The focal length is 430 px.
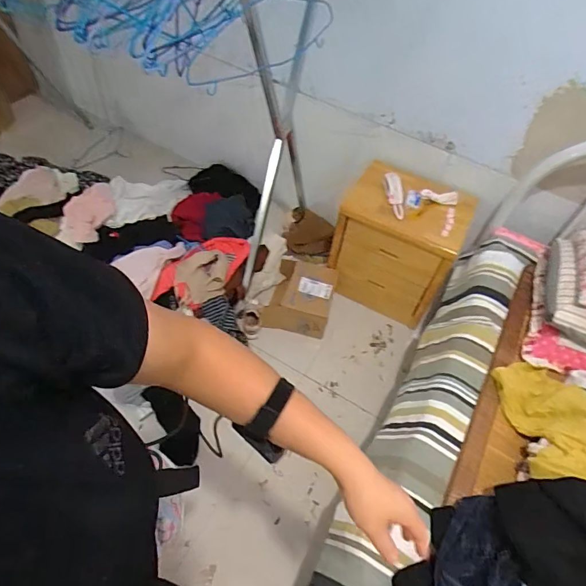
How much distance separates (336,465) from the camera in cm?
46.2

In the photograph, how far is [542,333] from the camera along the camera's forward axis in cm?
121.9

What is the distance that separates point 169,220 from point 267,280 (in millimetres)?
500

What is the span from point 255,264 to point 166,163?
840mm

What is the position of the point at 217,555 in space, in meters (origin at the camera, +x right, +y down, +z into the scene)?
(-0.217, 0.753, 1.214)

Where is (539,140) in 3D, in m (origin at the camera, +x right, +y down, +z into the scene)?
(0.848, -0.524, 1.460)

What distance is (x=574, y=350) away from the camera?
3.864ft

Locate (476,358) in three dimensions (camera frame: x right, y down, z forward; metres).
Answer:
(0.528, 0.189, 1.215)

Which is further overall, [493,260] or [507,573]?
[493,260]

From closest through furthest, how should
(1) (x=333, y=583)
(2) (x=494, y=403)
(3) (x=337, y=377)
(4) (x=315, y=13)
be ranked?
(1) (x=333, y=583), (4) (x=315, y=13), (2) (x=494, y=403), (3) (x=337, y=377)

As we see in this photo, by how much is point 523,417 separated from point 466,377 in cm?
17.0

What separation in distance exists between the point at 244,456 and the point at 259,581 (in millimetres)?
342

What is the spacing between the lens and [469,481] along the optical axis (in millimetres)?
991

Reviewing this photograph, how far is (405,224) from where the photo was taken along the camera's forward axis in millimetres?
1454

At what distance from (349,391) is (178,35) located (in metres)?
1.212

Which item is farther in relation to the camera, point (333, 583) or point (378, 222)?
point (378, 222)

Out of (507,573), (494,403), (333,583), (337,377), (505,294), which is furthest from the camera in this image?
(337,377)

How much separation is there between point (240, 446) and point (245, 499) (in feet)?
0.517

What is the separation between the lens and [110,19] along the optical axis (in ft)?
3.052

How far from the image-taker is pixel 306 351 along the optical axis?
1.656 meters

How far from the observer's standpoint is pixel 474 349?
1233 millimetres

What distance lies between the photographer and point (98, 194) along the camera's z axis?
1690mm

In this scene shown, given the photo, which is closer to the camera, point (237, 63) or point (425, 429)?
point (425, 429)
